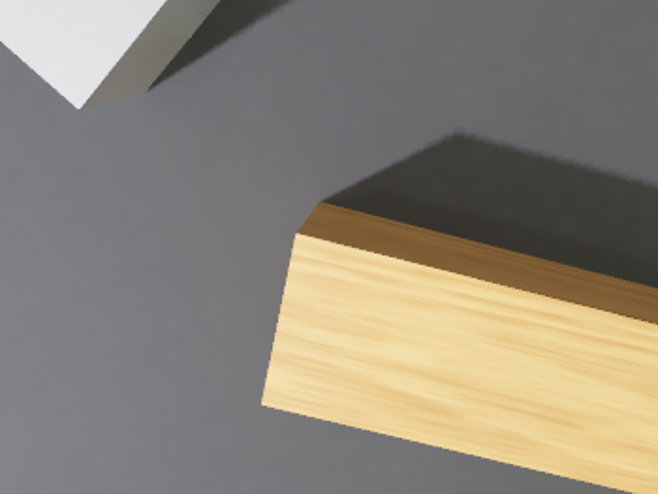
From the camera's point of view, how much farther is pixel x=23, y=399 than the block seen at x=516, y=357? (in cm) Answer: About 6.9 centimeters further away.
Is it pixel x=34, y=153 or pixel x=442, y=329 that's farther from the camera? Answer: That would be pixel x=34, y=153.
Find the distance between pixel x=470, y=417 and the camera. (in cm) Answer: 23.1 centimeters, roughly.
